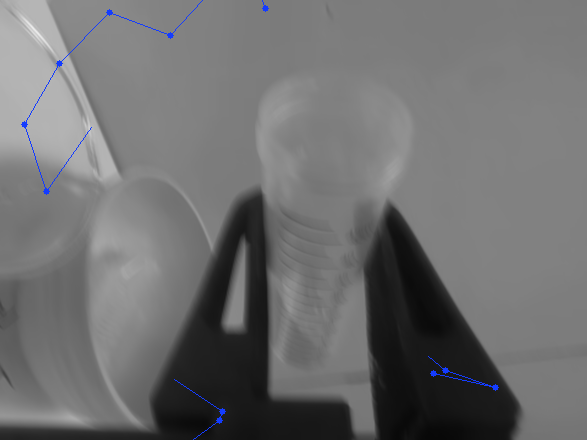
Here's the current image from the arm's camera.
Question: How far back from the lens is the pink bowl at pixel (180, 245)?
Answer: 28.7 centimetres

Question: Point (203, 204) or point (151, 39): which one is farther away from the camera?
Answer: Point (203, 204)

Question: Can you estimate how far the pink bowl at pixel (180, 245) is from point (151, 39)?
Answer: 15.1 centimetres

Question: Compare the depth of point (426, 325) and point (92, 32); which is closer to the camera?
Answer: Point (426, 325)

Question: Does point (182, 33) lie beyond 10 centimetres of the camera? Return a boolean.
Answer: True

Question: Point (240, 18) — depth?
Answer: 27.6 centimetres

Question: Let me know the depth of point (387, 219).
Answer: 10.9 centimetres

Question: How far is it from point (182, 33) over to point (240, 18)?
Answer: 4.3 centimetres

